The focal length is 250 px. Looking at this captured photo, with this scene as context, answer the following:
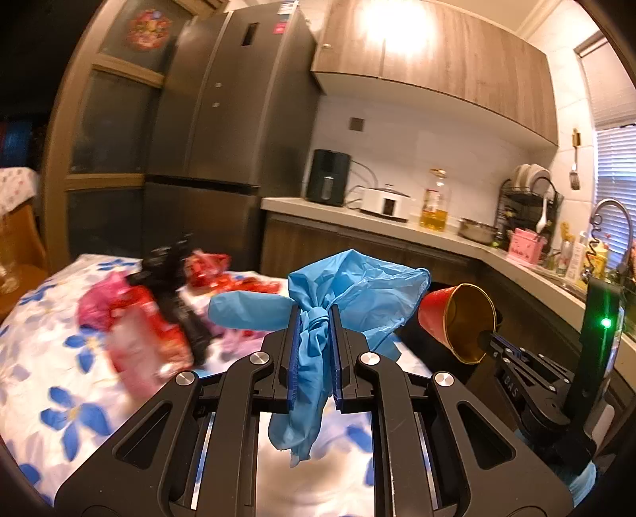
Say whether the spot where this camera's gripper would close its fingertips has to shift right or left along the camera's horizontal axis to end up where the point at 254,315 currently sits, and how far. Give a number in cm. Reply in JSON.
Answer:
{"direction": "left", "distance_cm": 3.5}

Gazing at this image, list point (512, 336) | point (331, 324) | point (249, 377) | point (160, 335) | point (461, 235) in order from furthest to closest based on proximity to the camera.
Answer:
1. point (461, 235)
2. point (512, 336)
3. point (160, 335)
4. point (331, 324)
5. point (249, 377)

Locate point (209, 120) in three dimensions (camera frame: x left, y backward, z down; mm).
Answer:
(463, -868, -578)

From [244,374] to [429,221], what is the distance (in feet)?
4.313

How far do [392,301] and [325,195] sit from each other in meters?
1.144

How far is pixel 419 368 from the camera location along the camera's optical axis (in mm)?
348

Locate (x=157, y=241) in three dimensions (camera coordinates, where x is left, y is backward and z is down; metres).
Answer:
(0.835, -1.083, -0.063)

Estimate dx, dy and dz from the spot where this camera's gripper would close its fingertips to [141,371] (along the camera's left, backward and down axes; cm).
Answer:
(14.5, -1.4, 6.3)

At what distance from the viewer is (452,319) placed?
232 millimetres

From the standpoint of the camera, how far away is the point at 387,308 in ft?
0.428

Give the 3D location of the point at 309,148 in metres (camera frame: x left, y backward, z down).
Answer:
(0.042, -1.454, -0.669)

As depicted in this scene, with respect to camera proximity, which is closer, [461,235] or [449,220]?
[461,235]

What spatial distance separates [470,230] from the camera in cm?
115.3

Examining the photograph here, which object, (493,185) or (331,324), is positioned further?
(493,185)

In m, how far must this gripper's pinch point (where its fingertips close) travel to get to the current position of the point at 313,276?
0.022

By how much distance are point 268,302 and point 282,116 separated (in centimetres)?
105.2

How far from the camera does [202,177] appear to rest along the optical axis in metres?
0.932

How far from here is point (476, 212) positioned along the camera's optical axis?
1310 millimetres

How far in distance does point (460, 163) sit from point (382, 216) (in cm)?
72.0

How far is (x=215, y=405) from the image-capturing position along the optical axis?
64 millimetres

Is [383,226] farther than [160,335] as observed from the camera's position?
Yes

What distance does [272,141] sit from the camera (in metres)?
0.945

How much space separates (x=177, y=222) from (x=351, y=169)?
1.043 m

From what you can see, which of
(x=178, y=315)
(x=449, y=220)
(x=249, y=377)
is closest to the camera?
(x=249, y=377)

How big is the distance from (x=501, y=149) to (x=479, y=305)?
64.54 inches

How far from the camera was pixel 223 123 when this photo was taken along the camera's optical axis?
33.75 inches

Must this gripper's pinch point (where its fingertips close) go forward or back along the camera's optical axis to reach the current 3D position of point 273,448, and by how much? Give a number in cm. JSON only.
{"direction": "forward", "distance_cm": 4.6}
